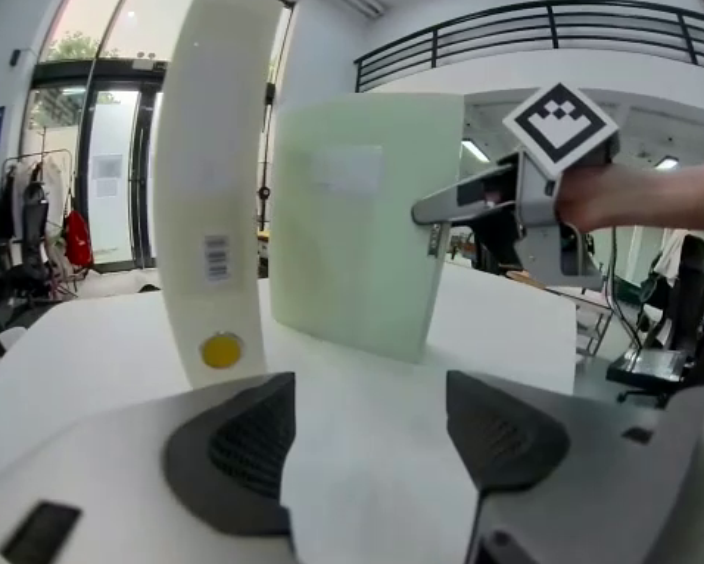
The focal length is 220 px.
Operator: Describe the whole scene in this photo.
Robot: A gripper with dark pads faces a white table, where a pale file-like object with a barcode label stands open. A hand at the right holds another gripper, marked with a black and white square tag, against the pale green panel. Behind are glass doors, a clothes rack, chairs and an upper level with a dark railing.
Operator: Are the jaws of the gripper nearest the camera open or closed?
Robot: Open
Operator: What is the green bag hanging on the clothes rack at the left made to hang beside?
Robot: The bag is red, not green; it hangs beside dark clothes.
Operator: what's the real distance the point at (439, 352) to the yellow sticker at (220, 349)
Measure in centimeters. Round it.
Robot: Approx. 27 cm
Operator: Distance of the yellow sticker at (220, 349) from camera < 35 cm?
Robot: Yes
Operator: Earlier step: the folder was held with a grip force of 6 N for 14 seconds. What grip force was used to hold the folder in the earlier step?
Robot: 6 N
